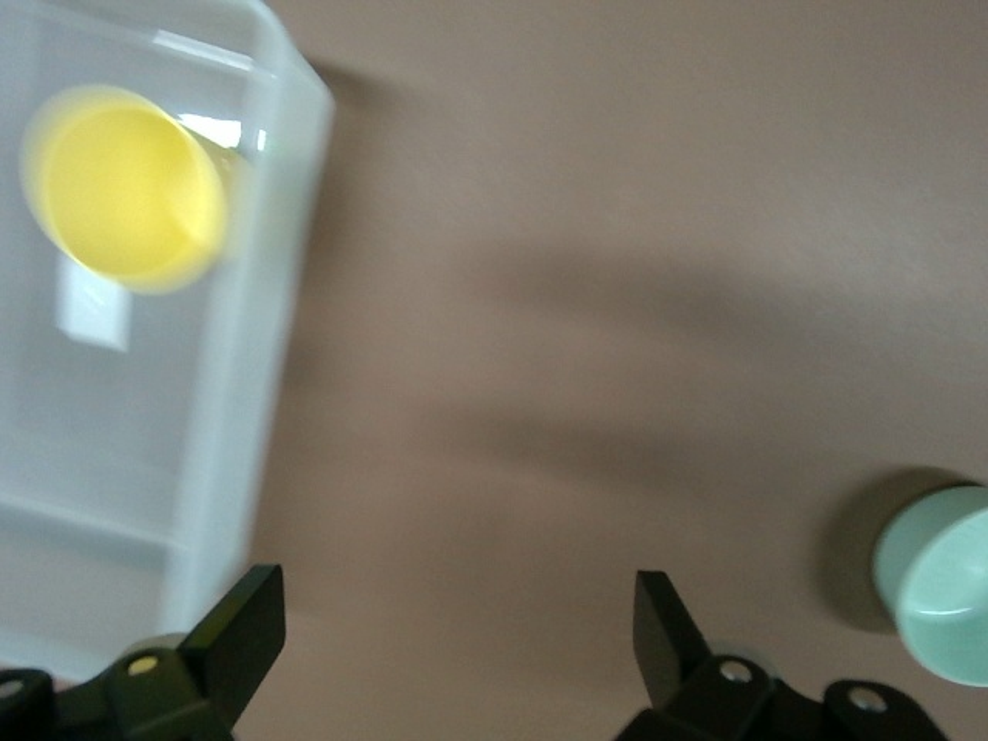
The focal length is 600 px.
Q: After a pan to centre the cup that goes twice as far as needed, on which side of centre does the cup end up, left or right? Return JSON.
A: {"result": "left"}
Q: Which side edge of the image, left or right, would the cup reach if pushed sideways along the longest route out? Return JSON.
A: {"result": "left"}
